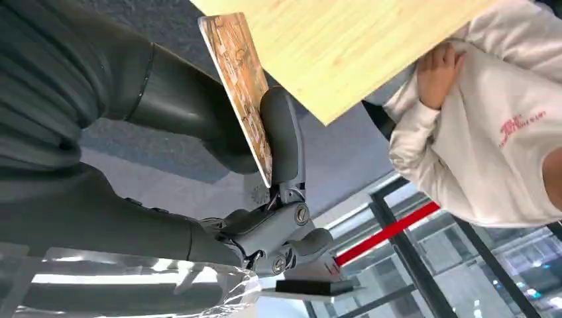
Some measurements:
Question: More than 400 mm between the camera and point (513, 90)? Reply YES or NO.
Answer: YES

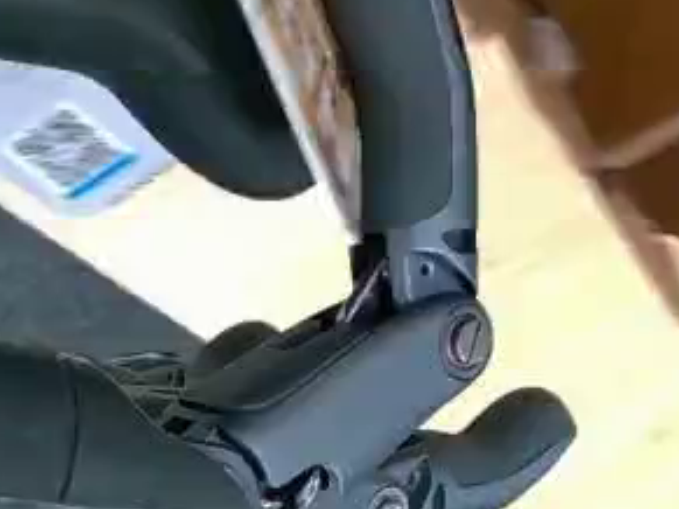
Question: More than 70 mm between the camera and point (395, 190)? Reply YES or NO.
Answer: YES

